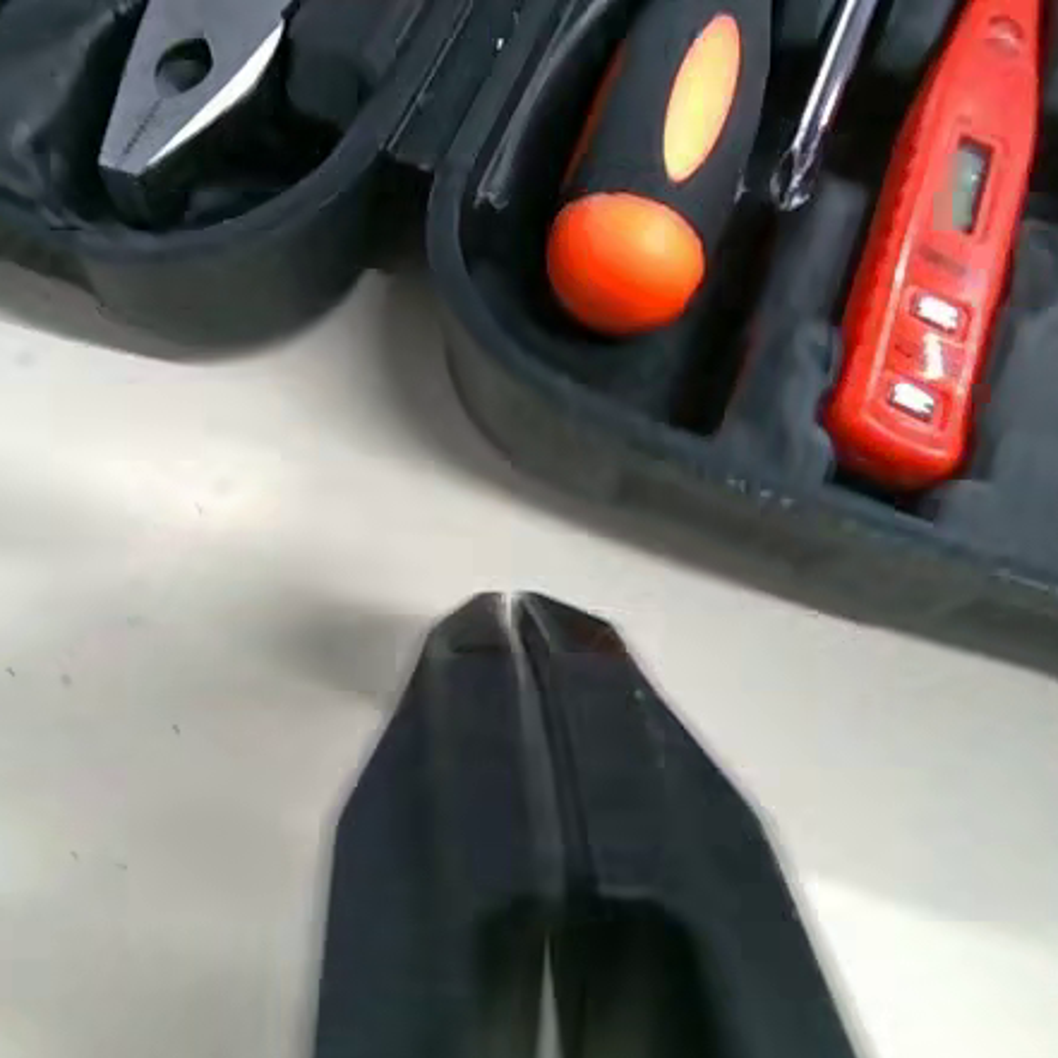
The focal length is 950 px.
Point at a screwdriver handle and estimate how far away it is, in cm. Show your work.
Location: (639, 217)
Edges: (586, 128), (740, 189)
Apparent span = sqrt((740 - 586)^2 + (189 - 128)^2) = 166 px
Real span ≈ 2.1 cm
Distance = focal length * real span / apparent span = 950 * 2.1 / 166 = 12.0 cm
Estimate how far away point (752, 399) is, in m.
0.112
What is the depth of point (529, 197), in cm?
12.1
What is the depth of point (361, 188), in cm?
11.6
